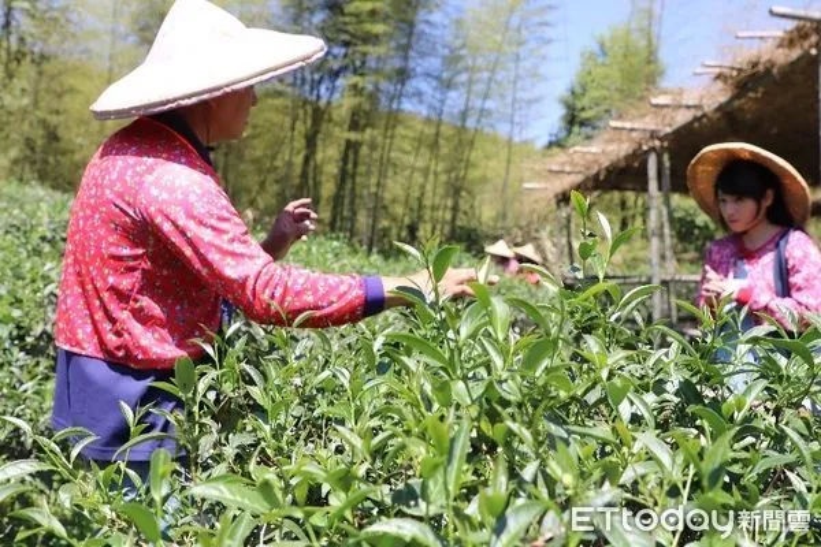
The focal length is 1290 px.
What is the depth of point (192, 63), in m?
2.700
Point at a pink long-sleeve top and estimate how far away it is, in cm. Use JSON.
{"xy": [173, 259], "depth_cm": 266.8}
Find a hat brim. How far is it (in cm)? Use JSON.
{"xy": [208, 73], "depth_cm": 269.0}
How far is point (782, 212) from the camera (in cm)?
343.5
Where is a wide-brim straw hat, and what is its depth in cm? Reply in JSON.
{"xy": [749, 152], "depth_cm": 350.0}
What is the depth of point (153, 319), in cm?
265.9
